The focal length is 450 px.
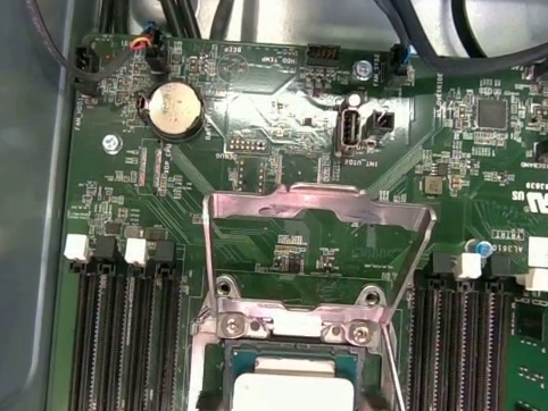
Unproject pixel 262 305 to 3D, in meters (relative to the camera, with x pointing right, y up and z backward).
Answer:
(-0.004, -0.037, -0.162)

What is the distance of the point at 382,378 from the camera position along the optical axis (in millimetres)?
164

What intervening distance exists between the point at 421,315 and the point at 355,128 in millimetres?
73

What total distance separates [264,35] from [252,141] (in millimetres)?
51

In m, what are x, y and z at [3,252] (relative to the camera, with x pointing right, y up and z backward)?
(-0.083, -0.014, -0.135)

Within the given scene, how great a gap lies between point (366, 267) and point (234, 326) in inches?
2.12

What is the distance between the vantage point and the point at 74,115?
0.567ft

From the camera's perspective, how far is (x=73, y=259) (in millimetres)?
152

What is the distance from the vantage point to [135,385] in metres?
0.161

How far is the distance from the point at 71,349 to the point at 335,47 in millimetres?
151

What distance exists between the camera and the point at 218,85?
0.176 m

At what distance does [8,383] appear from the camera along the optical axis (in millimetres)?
140

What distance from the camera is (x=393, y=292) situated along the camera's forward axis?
168mm

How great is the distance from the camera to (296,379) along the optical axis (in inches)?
6.18

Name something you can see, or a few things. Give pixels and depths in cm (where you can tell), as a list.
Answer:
- coin battery [174,108]: 16.9 cm
- cpu cover [320,202]
